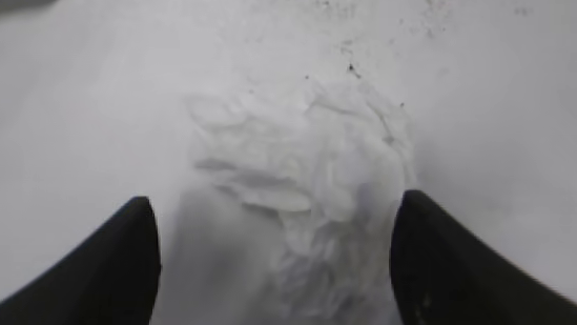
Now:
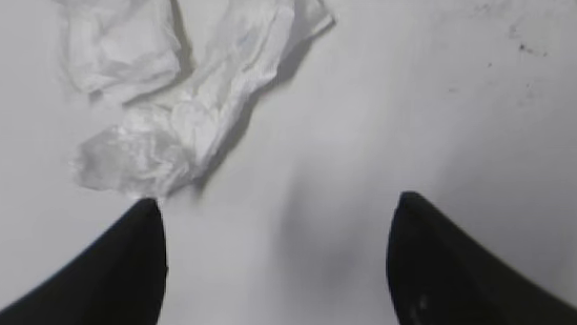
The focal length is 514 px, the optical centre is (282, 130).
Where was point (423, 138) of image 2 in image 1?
[200, 139]
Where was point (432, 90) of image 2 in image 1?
[231, 82]
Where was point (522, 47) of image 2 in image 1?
[351, 69]
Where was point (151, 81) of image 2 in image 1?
out of view
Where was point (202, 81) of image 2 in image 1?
out of view
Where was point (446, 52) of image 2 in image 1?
[263, 39]
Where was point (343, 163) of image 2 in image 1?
[85, 139]
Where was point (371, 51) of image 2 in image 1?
[171, 3]
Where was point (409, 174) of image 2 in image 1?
[168, 180]
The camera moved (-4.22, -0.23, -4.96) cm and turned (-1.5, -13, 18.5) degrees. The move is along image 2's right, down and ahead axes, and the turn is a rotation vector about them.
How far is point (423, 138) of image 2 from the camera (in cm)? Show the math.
Match in image 1: (200, 139)
Lens distortion: small
Without the rotation = (200, 139) rotated by (1.5, 13, -18.5) degrees = (320, 132)
Disparity in x = 320 - 423 = -103 px
Pixels from centre = 320 - 282 = 38 px
Depth = (focal length · move right - pixels from centre · move ahead) / disparity = (514 · (-4.22) - 38 · (-4.96)) / (-103) = (-2169.08 - (-188.48)) / (-103) = -1980.6 / (-103) = 19.2 cm
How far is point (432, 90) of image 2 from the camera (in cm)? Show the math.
Match in image 1: (231, 82)
Lens distortion: small
Without the rotation = (231, 82) rotated by (1.5, 13, -18.5) degrees = (331, 69)
Disparity in x = 331 - 432 = -101 px
Pixels from centre = 331 - 282 = 49 px
Depth = (focal length · move right - pixels from centre · move ahead) / disparity = (514 · (-4.22) - 49 · (-4.96)) / (-101) = (-2169.08 - (-243.04)) / (-101) = -1926.04 / (-101) = 19.1 cm
